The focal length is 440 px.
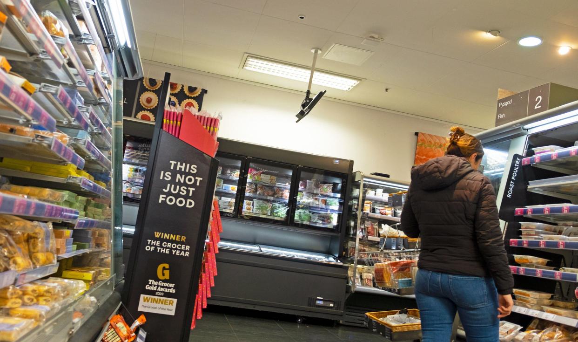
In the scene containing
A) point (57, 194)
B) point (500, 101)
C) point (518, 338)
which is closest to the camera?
point (57, 194)

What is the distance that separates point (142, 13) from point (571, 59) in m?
4.91

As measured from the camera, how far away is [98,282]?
1.99m

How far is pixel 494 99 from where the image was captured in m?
6.36

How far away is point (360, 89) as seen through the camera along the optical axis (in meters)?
6.62

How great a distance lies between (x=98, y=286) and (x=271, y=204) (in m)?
4.29

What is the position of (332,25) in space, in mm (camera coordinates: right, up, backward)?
(480, 1603, -4828)

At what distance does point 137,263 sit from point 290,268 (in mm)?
3505

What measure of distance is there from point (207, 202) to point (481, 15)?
3393 millimetres

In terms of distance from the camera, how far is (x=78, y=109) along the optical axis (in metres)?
1.47

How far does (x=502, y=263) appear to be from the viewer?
85.4 inches

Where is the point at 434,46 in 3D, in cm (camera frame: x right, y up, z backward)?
(166, 142, -499)

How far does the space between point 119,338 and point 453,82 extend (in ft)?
17.6

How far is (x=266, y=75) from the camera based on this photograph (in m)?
6.60

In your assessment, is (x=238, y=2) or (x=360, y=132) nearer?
(x=238, y=2)

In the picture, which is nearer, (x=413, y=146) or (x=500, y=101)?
(x=500, y=101)

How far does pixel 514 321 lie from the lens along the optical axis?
301 cm

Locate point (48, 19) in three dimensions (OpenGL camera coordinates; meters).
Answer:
(-0.70, 0.44, -1.28)

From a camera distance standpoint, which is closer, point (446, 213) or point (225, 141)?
point (446, 213)

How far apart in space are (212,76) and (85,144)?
542 centimetres

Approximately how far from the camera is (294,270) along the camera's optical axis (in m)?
5.60

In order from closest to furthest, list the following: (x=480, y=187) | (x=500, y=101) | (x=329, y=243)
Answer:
(x=480, y=187), (x=500, y=101), (x=329, y=243)

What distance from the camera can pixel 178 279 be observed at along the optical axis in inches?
91.3
